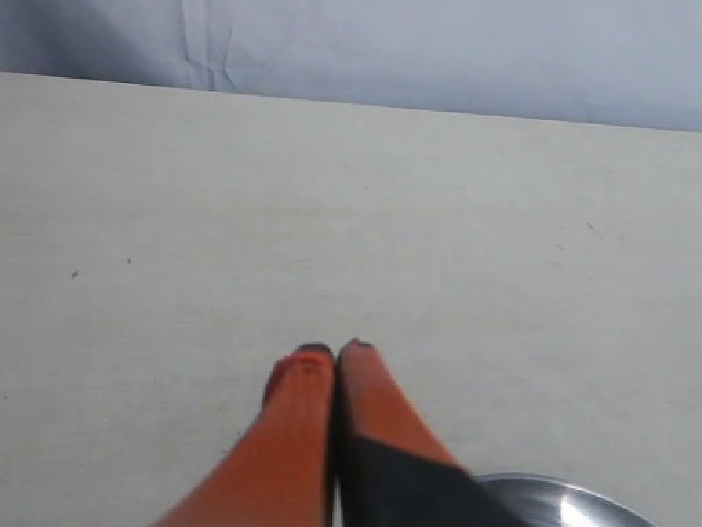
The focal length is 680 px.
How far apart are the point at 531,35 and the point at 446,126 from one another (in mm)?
140

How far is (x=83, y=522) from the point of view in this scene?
33.4 cm

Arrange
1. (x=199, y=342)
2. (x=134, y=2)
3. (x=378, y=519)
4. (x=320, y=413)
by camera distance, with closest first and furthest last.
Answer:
(x=378, y=519) < (x=320, y=413) < (x=199, y=342) < (x=134, y=2)

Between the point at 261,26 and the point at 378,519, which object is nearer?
the point at 378,519

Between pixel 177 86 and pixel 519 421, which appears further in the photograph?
pixel 177 86

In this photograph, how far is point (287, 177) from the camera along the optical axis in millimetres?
557

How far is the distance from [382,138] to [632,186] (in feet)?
0.86

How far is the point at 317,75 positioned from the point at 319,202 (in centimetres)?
20.5

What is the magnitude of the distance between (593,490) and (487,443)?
67mm

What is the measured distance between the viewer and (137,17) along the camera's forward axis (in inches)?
23.86

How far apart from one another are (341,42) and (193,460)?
449 millimetres

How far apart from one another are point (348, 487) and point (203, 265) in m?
0.39

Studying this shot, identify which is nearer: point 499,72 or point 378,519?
point 378,519

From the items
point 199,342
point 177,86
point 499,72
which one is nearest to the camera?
point 199,342

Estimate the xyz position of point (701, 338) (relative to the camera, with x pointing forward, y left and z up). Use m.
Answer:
(0.554, -0.274, -0.058)

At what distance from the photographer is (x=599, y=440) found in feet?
1.49

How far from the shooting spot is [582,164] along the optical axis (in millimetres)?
699

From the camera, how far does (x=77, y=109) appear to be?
1.792 feet

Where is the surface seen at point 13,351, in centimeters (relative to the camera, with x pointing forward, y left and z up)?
(38.3, 19.0, -4.9)

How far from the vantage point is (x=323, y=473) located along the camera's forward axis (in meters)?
0.08

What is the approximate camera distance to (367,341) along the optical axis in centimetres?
45.8

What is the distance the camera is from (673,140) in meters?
0.79

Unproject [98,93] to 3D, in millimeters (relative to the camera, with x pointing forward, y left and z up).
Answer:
(568, 216, 146)
